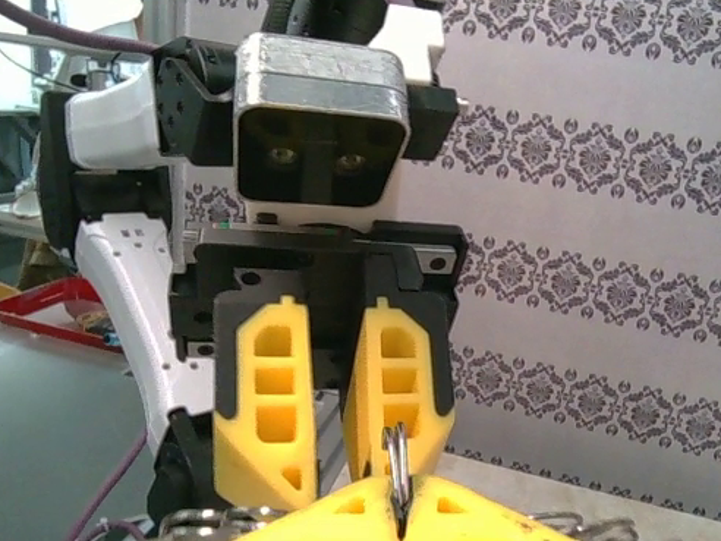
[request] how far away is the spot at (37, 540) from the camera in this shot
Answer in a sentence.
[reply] The distance from the camera to the spot at (37, 540) is 46.4 centimeters.
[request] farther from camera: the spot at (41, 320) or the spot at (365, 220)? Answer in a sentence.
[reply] When the spot at (41, 320) and the spot at (365, 220) are compared by camera distance, the farther is the spot at (41, 320).
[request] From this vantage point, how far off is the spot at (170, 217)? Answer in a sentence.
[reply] The spot at (170, 217) is at a depth of 51.0 centimeters.
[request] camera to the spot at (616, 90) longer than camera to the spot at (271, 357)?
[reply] yes
